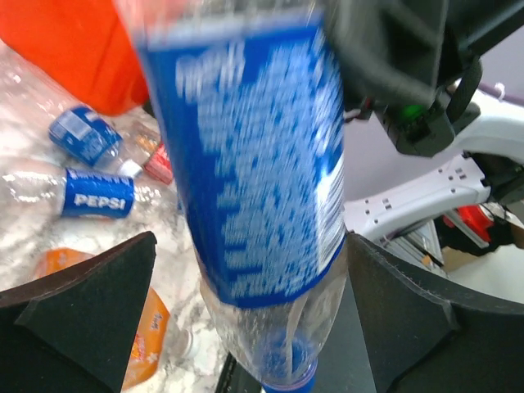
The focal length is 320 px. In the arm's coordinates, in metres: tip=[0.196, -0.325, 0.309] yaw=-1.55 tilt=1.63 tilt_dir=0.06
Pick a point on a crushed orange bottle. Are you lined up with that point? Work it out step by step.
Crushed orange bottle: pixel (142, 364)
Spot straight below the gripper: (99, 385)
Gap right in the image ~ 0.026 m
Gap up in the image ~ 0.012 m
Image right, in the arm's axes = (cos(yaw), sin(yaw)) = (cos(-1.55), sin(-1.55)) = (0.021, -1.000)
Image up, in the arm's axes = (-sin(yaw), cos(yaw)) = (1.000, 0.021)
Move = gap right * image right + gap up * image up = 0.026 * (0.021, -1.000) + 0.012 * (1.000, 0.021) = (0.013, -0.026) m
Goal = tip + move = (0.196, -0.325) + (0.013, -0.026) = (0.209, -0.351) m
Length of the move = sqrt(0.013**2 + (-0.026)**2) = 0.029 m
Lined up (within 0.02 m)? 0.029 >= 0.02, so no
